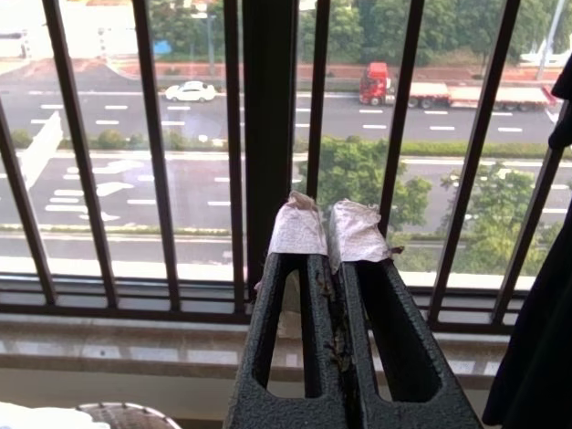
(1) Depth estimate for the spot at pixel [53, 356], please.
Solution: 44.7 inches
(2) What's the distance between the spot at pixel [507, 193] and the spot at pixel [228, 170]?
Solution: 18.9 inches
(3) Let me know the depth of the spot at pixel [228, 170].
Solution: 40.5 inches
(4) How far does the spot at pixel [53, 356] sit from the spot at pixel [358, 37]?
Solution: 32.3 inches
